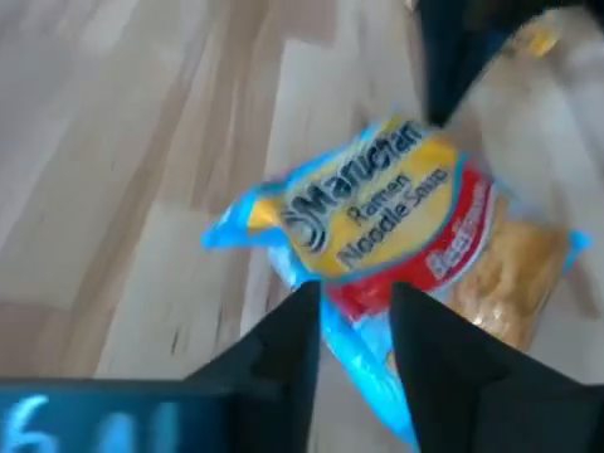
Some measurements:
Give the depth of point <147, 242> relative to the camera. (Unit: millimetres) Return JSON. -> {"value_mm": 161}
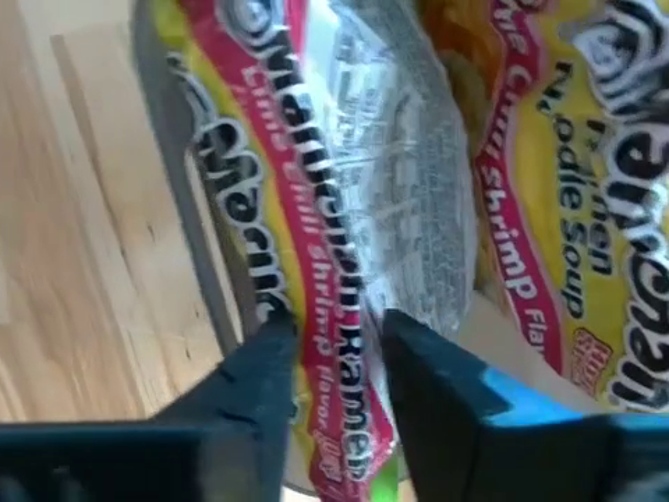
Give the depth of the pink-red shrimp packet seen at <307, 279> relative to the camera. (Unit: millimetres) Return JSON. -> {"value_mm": 94}
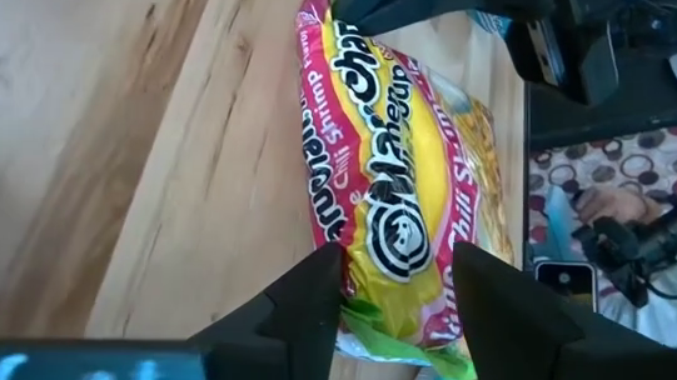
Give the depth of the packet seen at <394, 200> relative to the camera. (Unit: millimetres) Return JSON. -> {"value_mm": 112}
